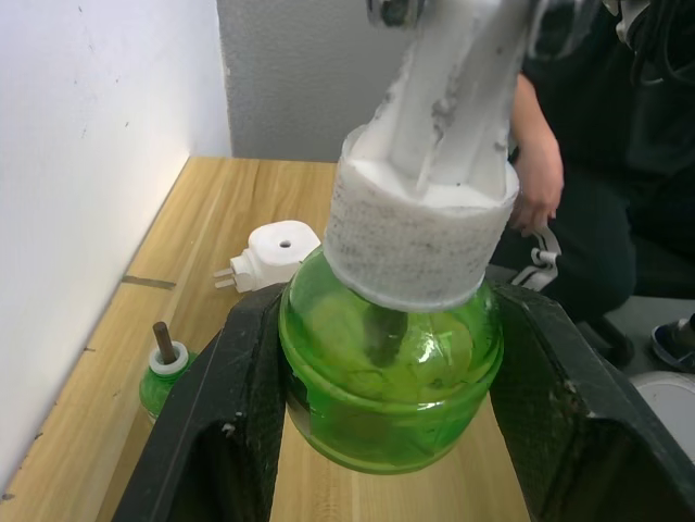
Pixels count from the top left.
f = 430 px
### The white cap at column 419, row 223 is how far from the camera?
5.5 cm.

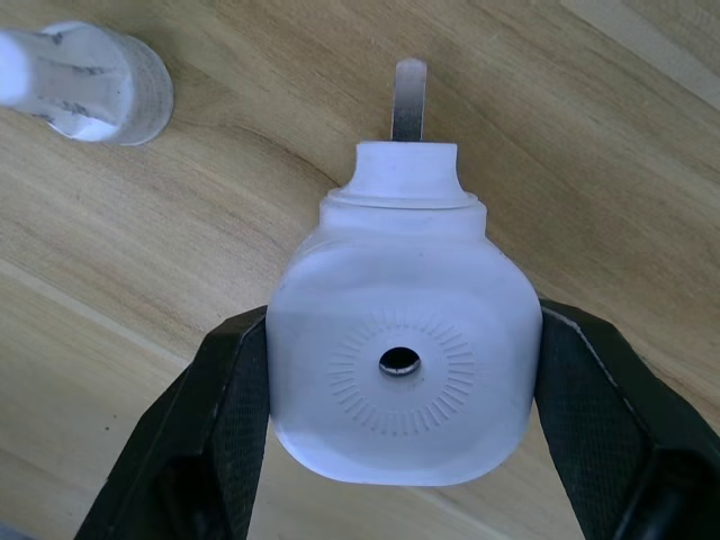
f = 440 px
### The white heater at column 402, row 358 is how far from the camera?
8.9 cm.

